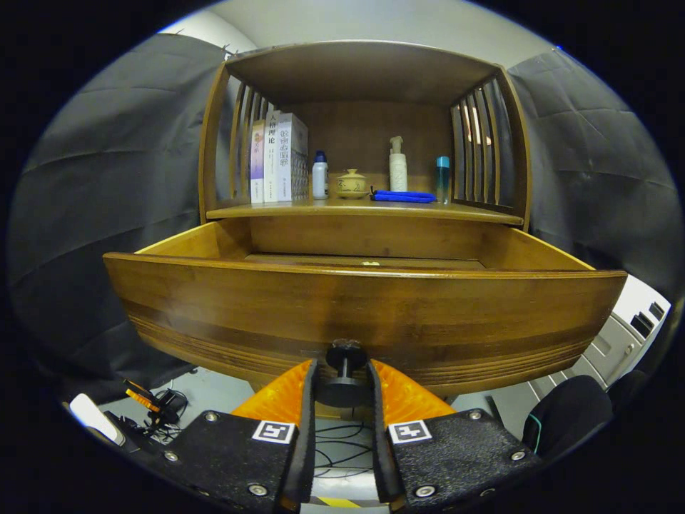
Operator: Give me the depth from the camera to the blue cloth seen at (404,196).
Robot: 487 mm.
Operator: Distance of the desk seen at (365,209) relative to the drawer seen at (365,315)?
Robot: 221 mm.
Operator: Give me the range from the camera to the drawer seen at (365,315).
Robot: 132 mm.
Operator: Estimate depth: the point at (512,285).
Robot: 117 mm.
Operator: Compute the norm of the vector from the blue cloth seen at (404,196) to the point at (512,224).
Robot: 244 mm.
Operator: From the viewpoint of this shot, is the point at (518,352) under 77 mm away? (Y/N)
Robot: N.
